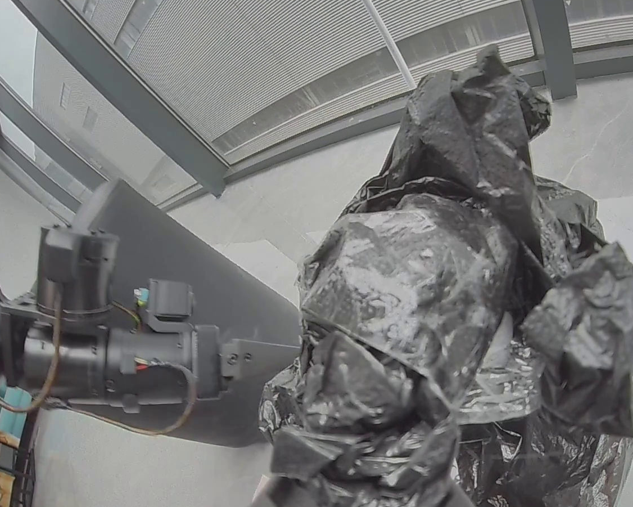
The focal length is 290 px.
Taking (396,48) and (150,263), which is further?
(396,48)

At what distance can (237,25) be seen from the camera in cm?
80.4

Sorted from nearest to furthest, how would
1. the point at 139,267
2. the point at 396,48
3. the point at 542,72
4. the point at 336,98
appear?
the point at 139,267, the point at 542,72, the point at 396,48, the point at 336,98

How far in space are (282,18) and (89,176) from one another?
77.96 inches

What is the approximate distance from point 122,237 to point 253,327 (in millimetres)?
223

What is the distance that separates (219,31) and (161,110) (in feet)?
1.897

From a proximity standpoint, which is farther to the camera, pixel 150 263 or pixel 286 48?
pixel 286 48

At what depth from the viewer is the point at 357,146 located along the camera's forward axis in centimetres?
91.4

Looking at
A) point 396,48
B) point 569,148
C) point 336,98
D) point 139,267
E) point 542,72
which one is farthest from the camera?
point 336,98

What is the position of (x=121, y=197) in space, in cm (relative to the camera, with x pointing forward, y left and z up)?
(33.8, 25.2, 6.9)

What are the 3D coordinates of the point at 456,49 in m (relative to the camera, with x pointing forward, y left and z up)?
(0.643, -0.375, 0.572)

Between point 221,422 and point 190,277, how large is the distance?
0.746 feet

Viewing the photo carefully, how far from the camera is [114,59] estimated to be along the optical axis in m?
1.066

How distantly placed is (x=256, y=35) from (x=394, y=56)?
0.463 meters

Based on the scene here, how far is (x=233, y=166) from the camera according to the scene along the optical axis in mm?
1467

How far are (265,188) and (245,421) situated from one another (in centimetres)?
90.7

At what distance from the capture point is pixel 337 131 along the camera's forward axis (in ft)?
3.176

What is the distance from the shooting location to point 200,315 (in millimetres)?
372

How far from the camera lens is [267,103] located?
1069mm

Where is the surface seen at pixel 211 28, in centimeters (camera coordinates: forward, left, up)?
(84.0, 39.1, 77.6)

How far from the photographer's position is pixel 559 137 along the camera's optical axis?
0.454 m

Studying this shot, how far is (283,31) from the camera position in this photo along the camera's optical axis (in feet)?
2.562

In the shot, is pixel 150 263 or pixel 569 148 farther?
pixel 569 148
